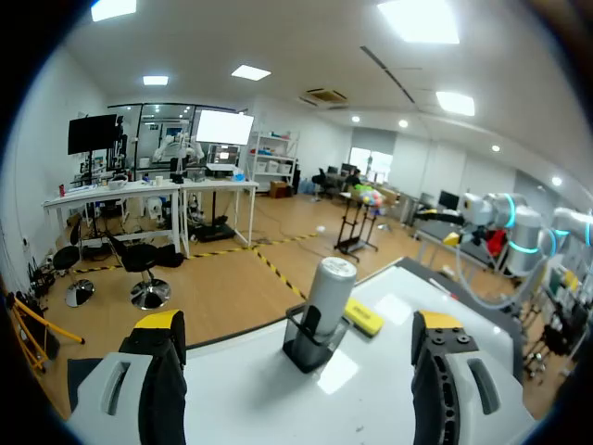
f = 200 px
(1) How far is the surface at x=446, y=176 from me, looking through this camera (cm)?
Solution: approx. 347 centimeters
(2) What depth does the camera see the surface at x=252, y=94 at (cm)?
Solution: approx. 390 centimeters
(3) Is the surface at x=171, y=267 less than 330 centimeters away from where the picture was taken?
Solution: yep
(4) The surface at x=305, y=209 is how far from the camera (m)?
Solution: approx. 4.08 meters
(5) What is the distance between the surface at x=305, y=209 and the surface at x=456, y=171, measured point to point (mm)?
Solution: approx. 3604 millimeters
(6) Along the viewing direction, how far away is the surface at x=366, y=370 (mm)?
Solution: approx. 273 millimeters
